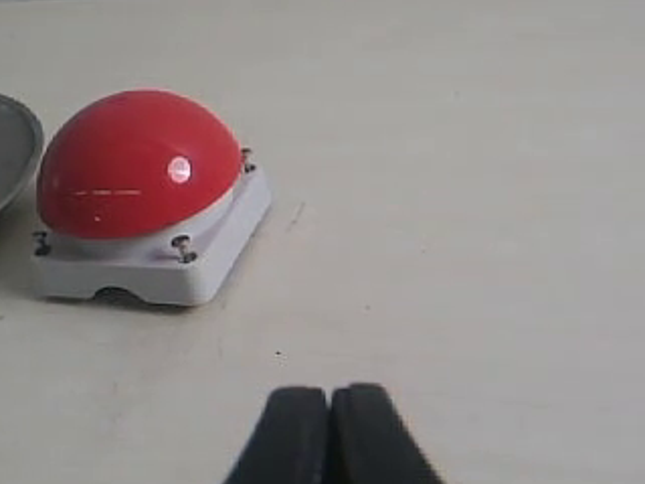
estimated width of the red button at (144, 158) (centimetres) = 8.5
